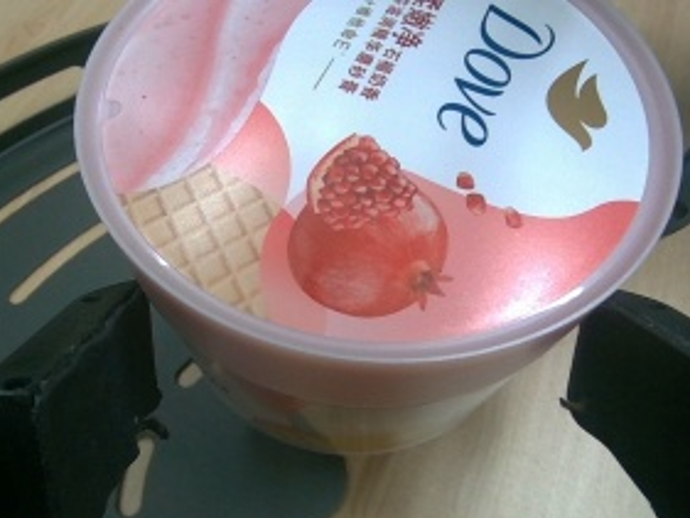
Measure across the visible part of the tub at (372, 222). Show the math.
Physical size ≈ 7.2 cm
Edges: (106, 227), (661, 227)
Size in pixels = 661 - 106 = 555 px
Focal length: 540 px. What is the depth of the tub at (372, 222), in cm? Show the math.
Depth = focal length * physical size / size in pixels = 540 * 7.2 / 555 = 7.0 cm
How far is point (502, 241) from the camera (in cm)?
6.8
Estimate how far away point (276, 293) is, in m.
0.066
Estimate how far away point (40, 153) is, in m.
0.251
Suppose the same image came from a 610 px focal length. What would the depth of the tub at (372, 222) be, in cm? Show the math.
Depth = focal length * physical size / size in pixels = 610 * 7.2 / 555 = 7.9 cm
